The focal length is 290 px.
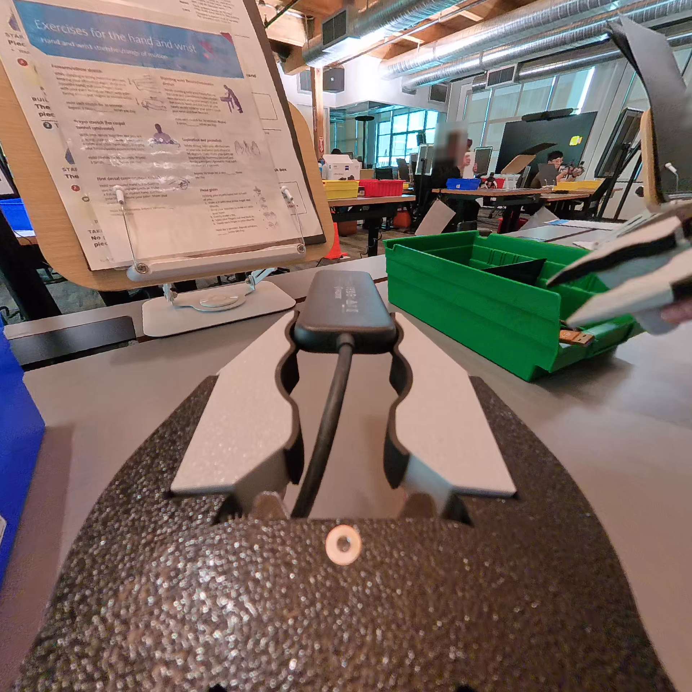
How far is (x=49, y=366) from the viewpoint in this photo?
0.339 metres

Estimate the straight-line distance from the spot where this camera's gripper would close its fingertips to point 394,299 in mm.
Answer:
356

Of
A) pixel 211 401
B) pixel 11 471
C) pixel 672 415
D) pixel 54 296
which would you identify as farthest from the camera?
pixel 54 296

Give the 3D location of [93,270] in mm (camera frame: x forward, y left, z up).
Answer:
(304, 265, 79)

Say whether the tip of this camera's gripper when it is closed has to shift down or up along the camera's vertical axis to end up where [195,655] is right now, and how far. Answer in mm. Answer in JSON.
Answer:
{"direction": "down", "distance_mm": 56}

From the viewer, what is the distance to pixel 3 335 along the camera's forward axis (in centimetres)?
21.9

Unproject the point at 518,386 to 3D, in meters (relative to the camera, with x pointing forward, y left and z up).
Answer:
(0.307, -0.183, -0.043)

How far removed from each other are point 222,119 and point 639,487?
22.25 inches

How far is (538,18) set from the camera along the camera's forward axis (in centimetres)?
425.8

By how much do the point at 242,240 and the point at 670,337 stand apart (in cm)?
59.1

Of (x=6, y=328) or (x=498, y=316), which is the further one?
(x=6, y=328)

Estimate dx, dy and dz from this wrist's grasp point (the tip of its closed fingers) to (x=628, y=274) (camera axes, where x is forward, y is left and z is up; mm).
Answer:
(124, -269, 54)

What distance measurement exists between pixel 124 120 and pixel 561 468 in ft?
1.573

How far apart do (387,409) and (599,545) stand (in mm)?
225

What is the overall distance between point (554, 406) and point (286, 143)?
47.5 cm

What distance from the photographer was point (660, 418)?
0.874 ft

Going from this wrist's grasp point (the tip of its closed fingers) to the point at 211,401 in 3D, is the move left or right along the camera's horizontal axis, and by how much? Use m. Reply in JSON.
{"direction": "left", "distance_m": 0.039}

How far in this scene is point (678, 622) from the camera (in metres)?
0.144

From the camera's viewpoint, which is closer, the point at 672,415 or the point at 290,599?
the point at 290,599

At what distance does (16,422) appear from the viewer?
8.23 inches

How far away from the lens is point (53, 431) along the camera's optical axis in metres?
0.254

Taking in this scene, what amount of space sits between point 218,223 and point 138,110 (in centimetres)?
14.1

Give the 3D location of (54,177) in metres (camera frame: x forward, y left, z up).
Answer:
(0.292, 0.293, 0.169)

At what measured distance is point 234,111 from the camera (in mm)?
382

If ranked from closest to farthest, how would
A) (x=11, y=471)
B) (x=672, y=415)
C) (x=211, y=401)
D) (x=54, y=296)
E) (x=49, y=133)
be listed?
(x=211, y=401) < (x=11, y=471) < (x=672, y=415) < (x=49, y=133) < (x=54, y=296)

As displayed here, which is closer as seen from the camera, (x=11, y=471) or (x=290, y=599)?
(x=290, y=599)

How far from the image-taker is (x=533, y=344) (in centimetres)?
28.9
